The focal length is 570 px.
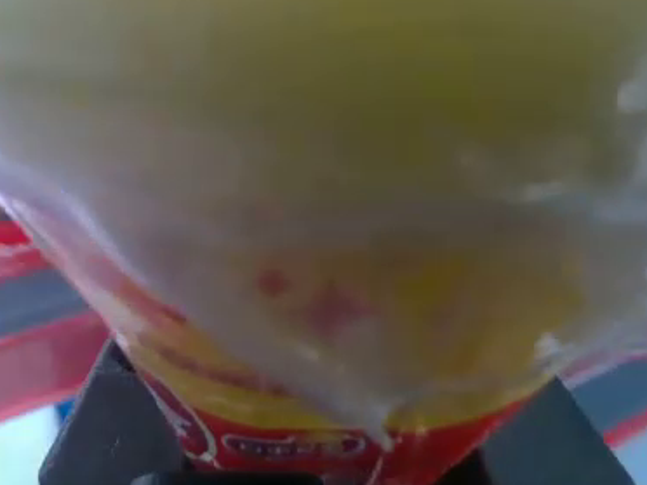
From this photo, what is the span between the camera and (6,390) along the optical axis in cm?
25.0

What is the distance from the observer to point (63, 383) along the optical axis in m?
0.262

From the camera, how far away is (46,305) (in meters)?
0.255

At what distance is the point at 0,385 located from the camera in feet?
0.815

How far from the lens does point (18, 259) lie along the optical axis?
0.846 ft

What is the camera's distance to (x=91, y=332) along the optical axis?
26.5cm

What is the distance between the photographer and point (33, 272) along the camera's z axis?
0.265 metres
